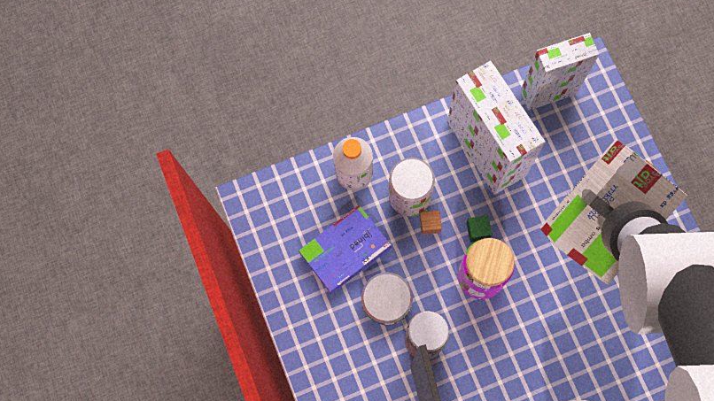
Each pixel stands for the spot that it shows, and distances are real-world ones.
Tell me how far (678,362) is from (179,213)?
0.751 metres

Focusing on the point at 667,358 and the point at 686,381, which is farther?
the point at 667,358

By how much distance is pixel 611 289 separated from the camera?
58.79 inches

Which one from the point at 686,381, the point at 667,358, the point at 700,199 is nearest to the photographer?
the point at 686,381

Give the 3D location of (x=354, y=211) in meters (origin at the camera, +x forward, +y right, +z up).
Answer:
(1.509, -0.004, -0.018)

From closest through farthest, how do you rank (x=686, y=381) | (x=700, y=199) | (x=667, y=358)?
(x=686, y=381), (x=667, y=358), (x=700, y=199)

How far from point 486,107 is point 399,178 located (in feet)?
0.599

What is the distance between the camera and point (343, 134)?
90.32 inches

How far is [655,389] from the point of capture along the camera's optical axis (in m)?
1.451

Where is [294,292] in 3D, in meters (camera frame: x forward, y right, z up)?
(1.507, -0.106, -0.156)

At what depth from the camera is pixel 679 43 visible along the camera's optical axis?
2.331 m

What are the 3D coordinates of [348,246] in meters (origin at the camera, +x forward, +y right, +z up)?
(1.494, -0.014, -0.077)

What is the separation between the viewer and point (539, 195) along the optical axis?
5.043 ft

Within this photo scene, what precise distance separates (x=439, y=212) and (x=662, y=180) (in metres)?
0.447

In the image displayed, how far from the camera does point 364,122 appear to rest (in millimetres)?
2301

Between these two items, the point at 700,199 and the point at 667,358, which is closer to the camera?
the point at 667,358

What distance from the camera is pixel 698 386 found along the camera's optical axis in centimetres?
71.6

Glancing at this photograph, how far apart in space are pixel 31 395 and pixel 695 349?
5.780 ft

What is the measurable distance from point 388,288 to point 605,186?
460 millimetres

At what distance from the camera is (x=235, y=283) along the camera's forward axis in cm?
153.8

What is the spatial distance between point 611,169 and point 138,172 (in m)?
1.449

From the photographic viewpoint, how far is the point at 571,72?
4.752ft
